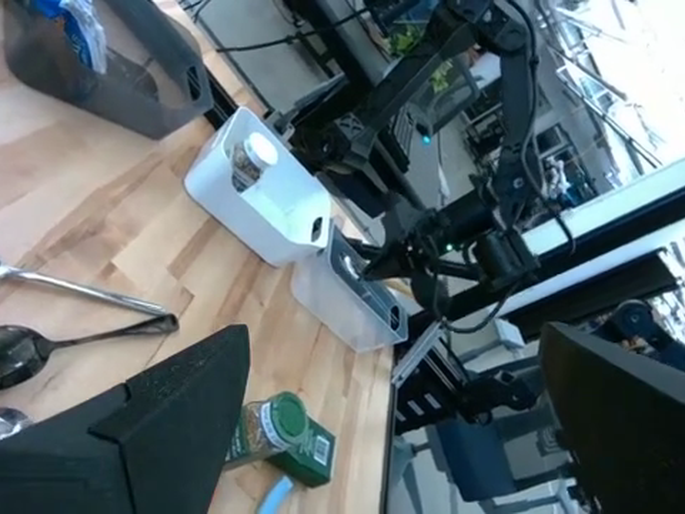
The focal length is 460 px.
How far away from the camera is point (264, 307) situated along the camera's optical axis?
602 mm

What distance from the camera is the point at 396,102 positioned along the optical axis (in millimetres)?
657

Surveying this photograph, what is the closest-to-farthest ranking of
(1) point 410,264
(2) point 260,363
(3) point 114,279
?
1. (3) point 114,279
2. (2) point 260,363
3. (1) point 410,264

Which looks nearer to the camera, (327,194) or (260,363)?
(260,363)

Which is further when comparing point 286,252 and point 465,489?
point 465,489

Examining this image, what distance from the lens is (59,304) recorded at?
386 millimetres

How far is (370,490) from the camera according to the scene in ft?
1.98

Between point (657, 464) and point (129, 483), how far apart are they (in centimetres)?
7.8

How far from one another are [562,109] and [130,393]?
17.486 feet

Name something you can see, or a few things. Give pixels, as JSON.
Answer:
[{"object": "clear bin", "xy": [351, 291]}]

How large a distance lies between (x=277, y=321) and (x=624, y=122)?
191.51 inches

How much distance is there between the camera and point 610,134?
4.42 meters

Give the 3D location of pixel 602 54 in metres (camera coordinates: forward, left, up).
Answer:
(4.469, -2.570, 1.992)

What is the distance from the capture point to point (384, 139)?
45.67 inches

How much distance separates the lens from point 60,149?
0.46m

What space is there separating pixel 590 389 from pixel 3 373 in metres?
0.37

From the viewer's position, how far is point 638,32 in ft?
14.05

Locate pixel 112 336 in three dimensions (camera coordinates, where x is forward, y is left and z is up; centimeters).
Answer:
(40.6, 20.1, -6.9)
